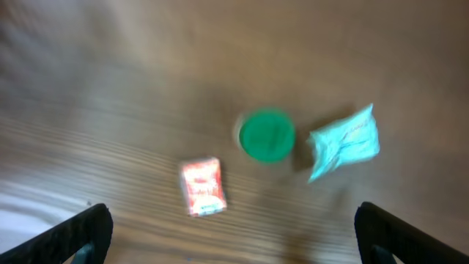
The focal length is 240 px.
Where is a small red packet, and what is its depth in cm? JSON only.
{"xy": [201, 186], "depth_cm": 32.1}
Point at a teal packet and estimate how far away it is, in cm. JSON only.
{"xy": [344, 143], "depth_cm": 34.5}
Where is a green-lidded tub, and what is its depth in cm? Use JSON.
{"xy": [267, 135], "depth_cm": 27.4}
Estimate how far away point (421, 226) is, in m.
0.410
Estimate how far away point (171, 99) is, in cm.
33.8
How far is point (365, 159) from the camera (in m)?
0.387
